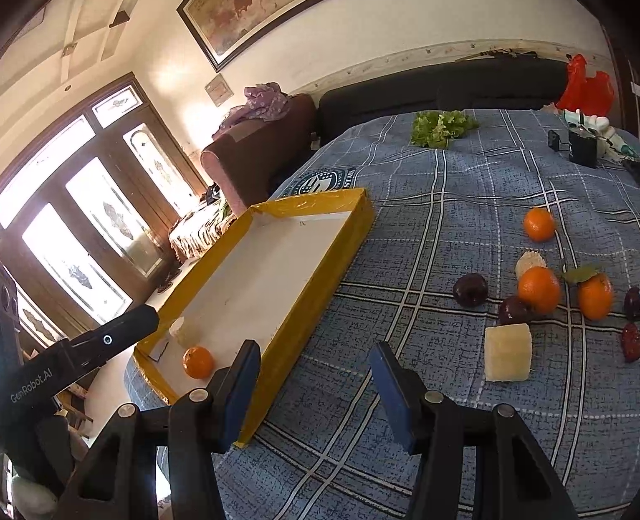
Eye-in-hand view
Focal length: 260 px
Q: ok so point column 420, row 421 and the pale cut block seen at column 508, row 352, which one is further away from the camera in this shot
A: Checking point column 420, row 421 against the pale cut block seen at column 508, row 352, the farther from the camera turns out to be the pale cut block seen at column 508, row 352.
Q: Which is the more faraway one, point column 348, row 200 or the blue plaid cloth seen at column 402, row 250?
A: Of point column 348, row 200 and the blue plaid cloth seen at column 402, row 250, the one with the larger depth is point column 348, row 200.
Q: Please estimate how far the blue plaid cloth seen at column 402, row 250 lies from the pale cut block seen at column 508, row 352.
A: The blue plaid cloth seen at column 402, row 250 and the pale cut block seen at column 508, row 352 sit about 16.2 centimeters from each other.
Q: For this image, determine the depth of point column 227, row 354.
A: The estimated depth of point column 227, row 354 from the camera is 24.7 centimeters.
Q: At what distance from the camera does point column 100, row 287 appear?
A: The camera is separated from point column 100, row 287 by 207.9 centimeters.
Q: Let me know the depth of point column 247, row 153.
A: The depth of point column 247, row 153 is 133.8 centimeters.
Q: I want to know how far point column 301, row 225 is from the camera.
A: Relative to the camera, point column 301, row 225 sits at a depth of 38.9 centimeters.
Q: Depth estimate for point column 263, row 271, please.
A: From the lens, point column 263, row 271 is about 33.8 centimeters away.
